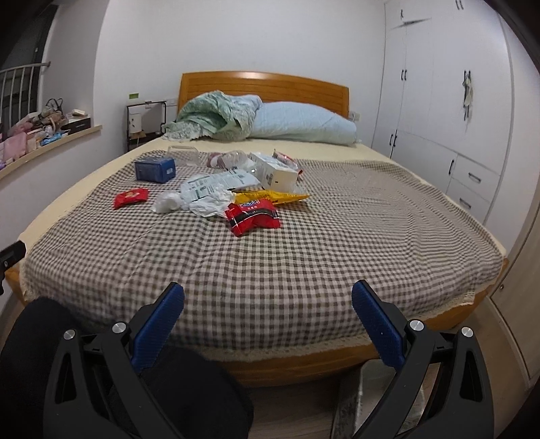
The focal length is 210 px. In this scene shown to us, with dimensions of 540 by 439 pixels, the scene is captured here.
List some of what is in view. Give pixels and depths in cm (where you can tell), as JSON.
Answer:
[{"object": "blue box", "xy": [154, 169], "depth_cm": 50.0}, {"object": "larger red packet", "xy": [253, 215], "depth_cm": 35.4}, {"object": "white carton", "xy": [275, 172], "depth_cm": 51.0}, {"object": "yellow wrapper", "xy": [273, 196]}, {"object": "small red packet", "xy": [131, 198], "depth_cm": 41.2}, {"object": "printed white mailer bag", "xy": [216, 184], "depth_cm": 44.0}]

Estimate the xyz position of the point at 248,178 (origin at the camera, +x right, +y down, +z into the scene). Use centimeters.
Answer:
(-4.4, -10.2, 45.4)

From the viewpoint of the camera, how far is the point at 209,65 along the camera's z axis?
152.1 centimetres

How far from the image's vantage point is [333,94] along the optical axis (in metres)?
1.76

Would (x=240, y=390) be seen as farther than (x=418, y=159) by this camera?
No

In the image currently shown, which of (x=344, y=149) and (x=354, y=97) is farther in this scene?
(x=354, y=97)

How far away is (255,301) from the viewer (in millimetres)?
249

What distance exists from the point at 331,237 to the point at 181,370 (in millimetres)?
318

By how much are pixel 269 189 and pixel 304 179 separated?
0.615 ft

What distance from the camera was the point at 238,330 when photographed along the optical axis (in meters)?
0.24

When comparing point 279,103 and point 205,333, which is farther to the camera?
point 279,103

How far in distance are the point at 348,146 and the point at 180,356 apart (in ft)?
5.41

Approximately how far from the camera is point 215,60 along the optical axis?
1.50 metres

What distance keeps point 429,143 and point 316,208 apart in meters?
1.55

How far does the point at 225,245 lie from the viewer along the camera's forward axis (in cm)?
32.1

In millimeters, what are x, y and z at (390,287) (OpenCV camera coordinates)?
(192, 99, 275)

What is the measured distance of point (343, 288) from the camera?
0.890 feet

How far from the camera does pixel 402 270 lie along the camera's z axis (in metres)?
0.31
